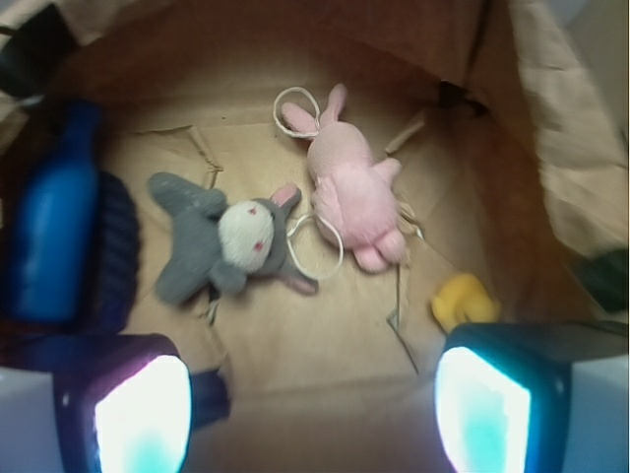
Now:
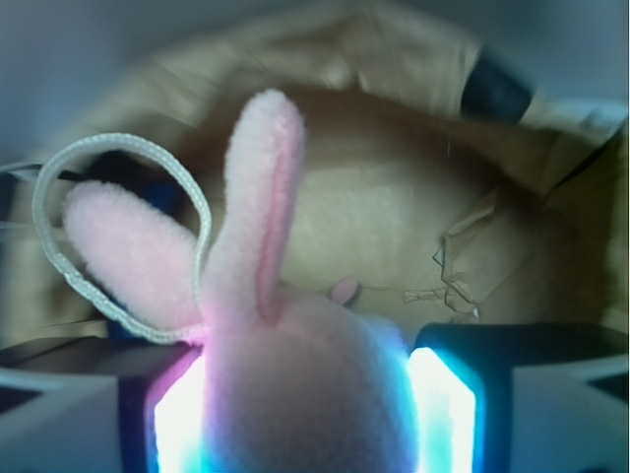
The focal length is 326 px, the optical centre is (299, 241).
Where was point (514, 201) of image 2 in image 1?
[438, 127]
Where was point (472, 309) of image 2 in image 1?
[416, 230]
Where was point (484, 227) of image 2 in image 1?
[416, 150]
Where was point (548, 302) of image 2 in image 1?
[484, 214]
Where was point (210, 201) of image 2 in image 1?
hidden
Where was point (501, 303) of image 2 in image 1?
[441, 221]
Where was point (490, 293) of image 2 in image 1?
[430, 212]
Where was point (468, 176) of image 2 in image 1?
[395, 109]
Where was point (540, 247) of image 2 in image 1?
[468, 166]
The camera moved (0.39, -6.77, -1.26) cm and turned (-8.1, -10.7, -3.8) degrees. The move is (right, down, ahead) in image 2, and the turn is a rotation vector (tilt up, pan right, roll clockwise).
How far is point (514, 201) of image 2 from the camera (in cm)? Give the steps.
Same point in image 1: (438, 127)
Lens distortion: too large to triangulate
Depth ≈ 18.1 cm
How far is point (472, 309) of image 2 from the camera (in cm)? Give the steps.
Same point in image 1: (416, 230)
Lens distortion: small
With the camera's turn undone = (416, 230) rotated by (8.1, 10.7, 3.8) degrees = (495, 191)
Shift in y = 191 − 309 = -118 px
Pixels from centre = 191 − 241 = -50 px
Depth = (focal length × move down − pixels from centre × move ahead) / shift = (326 × (-6.77) − (-50) × (-1.26)) / (-118) = (-2207.02 − 63) / (-118) = -2270.02 / (-118) = 19.2 cm
